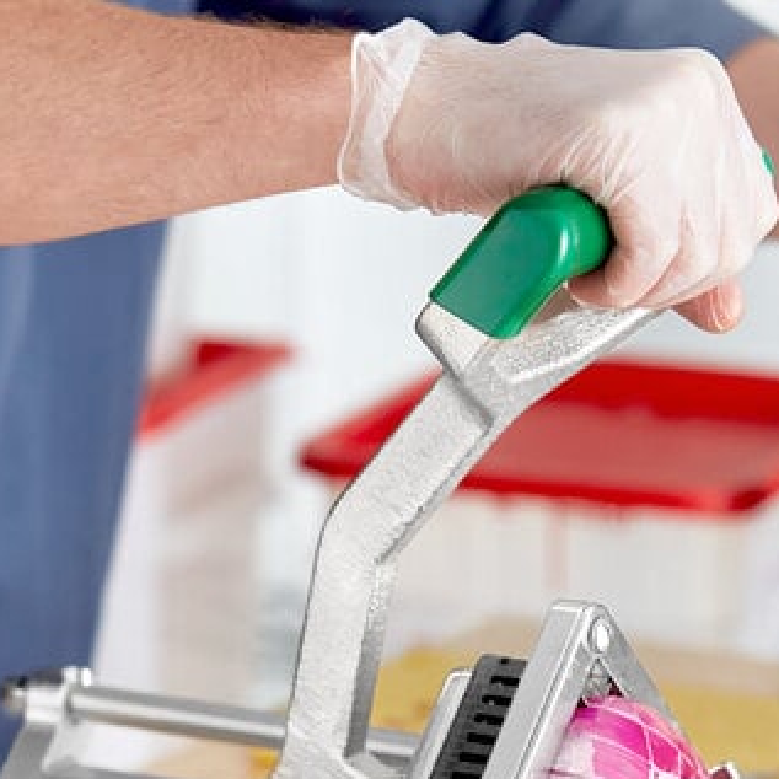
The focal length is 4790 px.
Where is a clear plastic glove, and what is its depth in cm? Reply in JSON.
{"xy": [581, 143], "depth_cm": 139.4}
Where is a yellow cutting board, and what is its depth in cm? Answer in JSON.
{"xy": [706, 726], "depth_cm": 195.8}
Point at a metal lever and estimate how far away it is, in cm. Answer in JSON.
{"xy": [436, 470], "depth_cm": 140.0}
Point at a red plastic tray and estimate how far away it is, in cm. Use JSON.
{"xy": [620, 438], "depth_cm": 269.1}
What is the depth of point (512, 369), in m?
1.403
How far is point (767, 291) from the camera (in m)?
3.463
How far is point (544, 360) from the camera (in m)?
1.411
